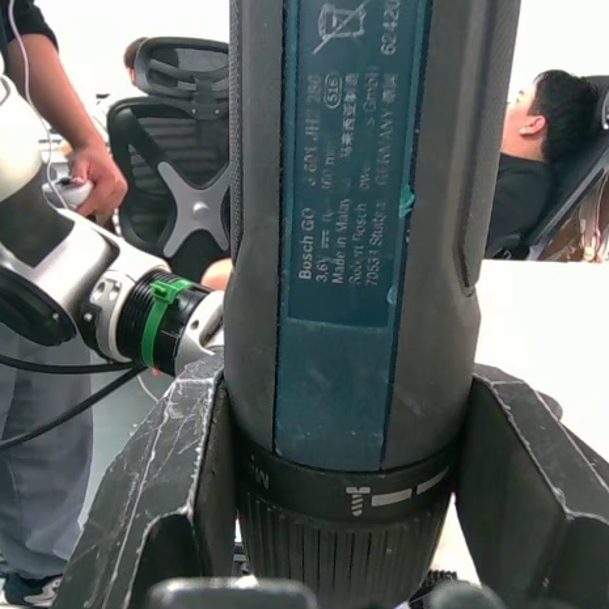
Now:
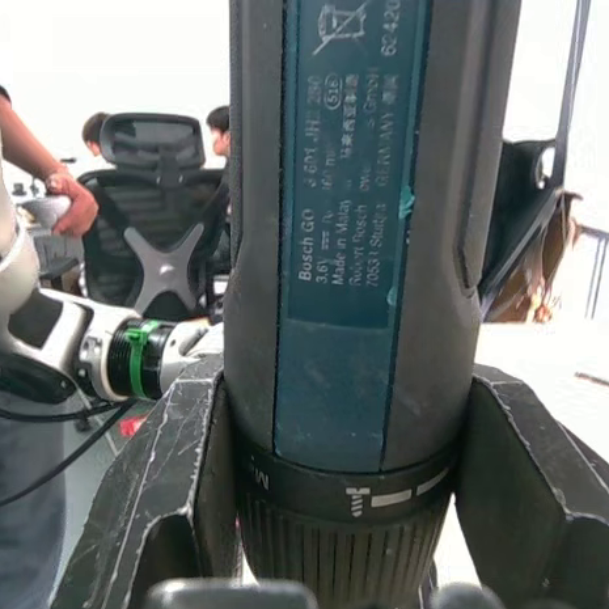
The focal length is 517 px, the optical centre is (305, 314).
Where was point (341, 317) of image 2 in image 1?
moved
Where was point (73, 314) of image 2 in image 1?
moved
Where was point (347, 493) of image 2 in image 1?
moved
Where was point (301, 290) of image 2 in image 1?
moved
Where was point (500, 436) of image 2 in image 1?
on the gripper
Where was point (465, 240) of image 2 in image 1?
on the gripper
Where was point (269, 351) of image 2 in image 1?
on the gripper
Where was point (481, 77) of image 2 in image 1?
on the gripper
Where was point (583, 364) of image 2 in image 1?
out of view
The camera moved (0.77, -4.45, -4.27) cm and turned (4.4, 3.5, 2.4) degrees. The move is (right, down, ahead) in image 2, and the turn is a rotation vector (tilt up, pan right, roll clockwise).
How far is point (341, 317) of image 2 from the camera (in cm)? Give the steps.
Match in image 1: it moved, so can't triangulate
Estimated depth ≈ 6.5 cm
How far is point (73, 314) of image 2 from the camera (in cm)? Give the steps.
Match in image 1: it moved, so can't triangulate
Estimated depth ≈ 35.6 cm
